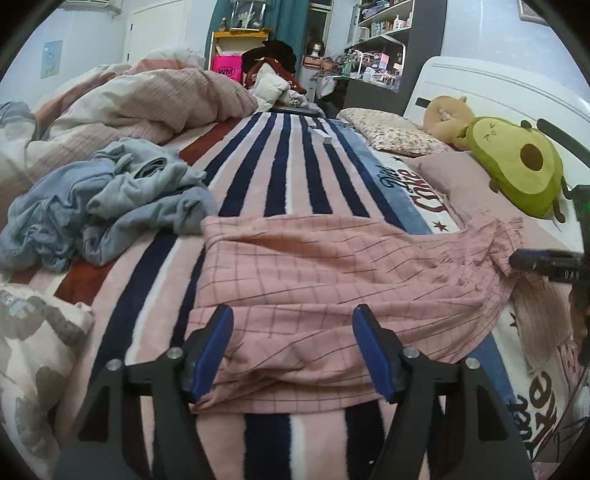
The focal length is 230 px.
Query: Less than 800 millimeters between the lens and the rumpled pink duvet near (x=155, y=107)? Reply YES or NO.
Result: YES
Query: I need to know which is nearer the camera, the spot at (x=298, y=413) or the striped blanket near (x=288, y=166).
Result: the spot at (x=298, y=413)
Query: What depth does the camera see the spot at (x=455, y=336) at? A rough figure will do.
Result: 165 millimeters
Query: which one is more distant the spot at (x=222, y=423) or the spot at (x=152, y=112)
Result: the spot at (x=152, y=112)
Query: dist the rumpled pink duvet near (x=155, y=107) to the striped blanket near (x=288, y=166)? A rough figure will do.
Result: 411 millimeters
